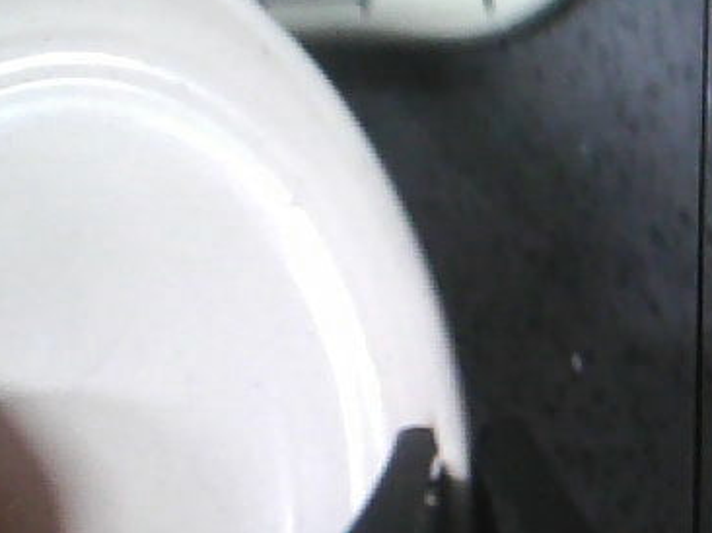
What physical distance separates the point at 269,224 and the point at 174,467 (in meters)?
0.042

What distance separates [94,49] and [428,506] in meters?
0.115

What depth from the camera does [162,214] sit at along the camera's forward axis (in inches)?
6.62

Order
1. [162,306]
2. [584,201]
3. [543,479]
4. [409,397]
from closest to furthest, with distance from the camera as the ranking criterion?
[543,479], [409,397], [162,306], [584,201]

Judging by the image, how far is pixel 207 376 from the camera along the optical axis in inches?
6.31

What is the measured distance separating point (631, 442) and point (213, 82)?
99mm

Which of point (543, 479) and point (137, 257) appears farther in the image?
point (137, 257)

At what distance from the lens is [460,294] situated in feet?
0.644

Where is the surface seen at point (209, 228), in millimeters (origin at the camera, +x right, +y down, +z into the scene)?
(-24, -6, 163)

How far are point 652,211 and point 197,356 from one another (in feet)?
0.301

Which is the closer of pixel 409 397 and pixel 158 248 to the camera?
pixel 409 397

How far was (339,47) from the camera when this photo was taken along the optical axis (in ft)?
0.742

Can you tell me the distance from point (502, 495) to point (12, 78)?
5.21 inches

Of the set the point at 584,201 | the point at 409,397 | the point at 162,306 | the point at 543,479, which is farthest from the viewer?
the point at 584,201

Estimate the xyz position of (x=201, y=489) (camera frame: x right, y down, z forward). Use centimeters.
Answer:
(-2.4, 3.6, 15.8)

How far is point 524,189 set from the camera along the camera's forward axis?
19.7 centimetres

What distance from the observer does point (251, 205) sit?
6.29 inches

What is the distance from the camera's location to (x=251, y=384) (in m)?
0.156

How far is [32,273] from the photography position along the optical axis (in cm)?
18.0

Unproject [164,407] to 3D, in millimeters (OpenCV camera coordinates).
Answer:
(-31, 23, 163)

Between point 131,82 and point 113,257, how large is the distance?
0.101ft

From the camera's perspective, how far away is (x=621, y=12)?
0.646 feet

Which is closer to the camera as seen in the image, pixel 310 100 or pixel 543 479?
pixel 543 479
